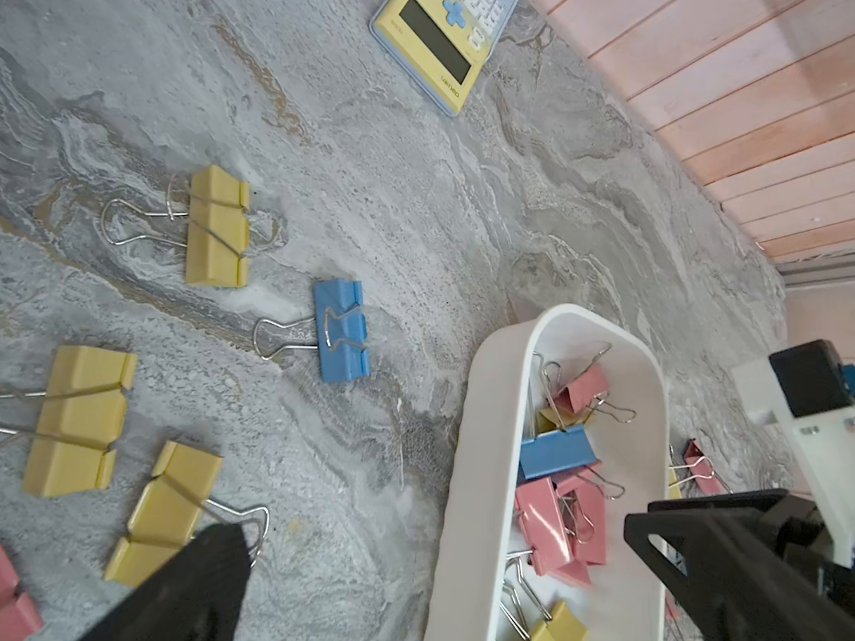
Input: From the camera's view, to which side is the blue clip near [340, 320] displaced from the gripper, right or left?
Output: left
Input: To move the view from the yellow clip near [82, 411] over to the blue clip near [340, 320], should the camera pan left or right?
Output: right
